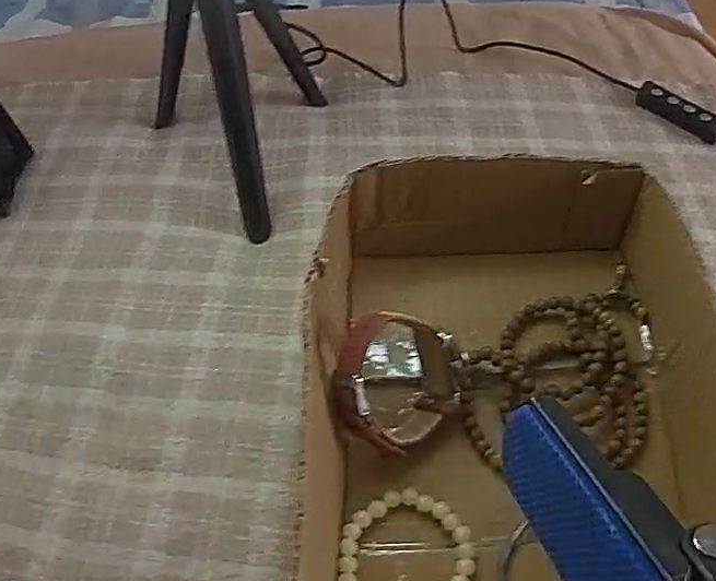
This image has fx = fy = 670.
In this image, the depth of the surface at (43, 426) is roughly 11.9 inches.
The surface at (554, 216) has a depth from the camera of 13.7 inches.
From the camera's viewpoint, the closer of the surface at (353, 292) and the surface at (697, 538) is the surface at (697, 538).
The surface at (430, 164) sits 12.8 inches from the camera.
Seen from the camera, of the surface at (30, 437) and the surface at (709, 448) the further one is the surface at (30, 437).
